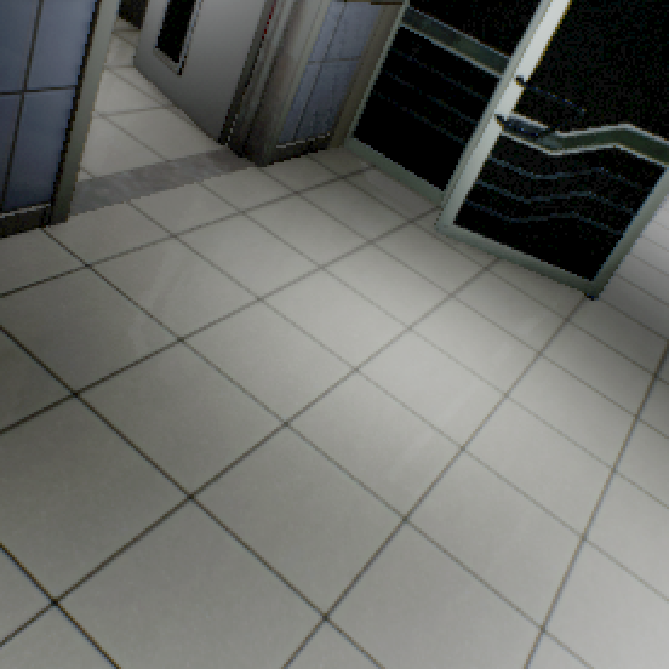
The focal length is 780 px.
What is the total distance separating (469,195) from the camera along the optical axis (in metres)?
4.28

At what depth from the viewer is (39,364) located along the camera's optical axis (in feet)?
8.07

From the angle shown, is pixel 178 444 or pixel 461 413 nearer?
pixel 178 444

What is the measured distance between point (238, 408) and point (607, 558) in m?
1.37

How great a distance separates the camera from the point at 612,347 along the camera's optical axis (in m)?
4.12

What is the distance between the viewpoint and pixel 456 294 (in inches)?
155

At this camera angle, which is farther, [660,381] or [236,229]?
[660,381]

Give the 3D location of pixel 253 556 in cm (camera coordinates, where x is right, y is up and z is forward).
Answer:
(-23, -60, 223)

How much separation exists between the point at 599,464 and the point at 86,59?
2.52m

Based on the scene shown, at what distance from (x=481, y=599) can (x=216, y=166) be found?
2546 millimetres

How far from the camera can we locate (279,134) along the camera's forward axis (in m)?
4.15

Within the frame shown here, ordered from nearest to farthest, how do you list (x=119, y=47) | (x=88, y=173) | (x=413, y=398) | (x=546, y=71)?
(x=413, y=398) < (x=88, y=173) < (x=546, y=71) < (x=119, y=47)

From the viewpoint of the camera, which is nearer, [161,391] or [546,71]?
[161,391]

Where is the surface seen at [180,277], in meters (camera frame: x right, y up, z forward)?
(-0.63, 0.25, 3.13)

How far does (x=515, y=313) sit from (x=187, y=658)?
258 centimetres

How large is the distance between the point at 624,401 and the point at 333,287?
1.46 m

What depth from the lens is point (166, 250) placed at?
10.6 ft

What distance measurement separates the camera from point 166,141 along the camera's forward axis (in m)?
4.04

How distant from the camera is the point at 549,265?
14.6 feet

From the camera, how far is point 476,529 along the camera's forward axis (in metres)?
2.67

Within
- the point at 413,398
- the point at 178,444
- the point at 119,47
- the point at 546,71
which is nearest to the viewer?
the point at 178,444

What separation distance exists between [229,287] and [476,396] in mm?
1118

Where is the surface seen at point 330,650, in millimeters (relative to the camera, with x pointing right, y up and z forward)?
(-17, -802, 2104)
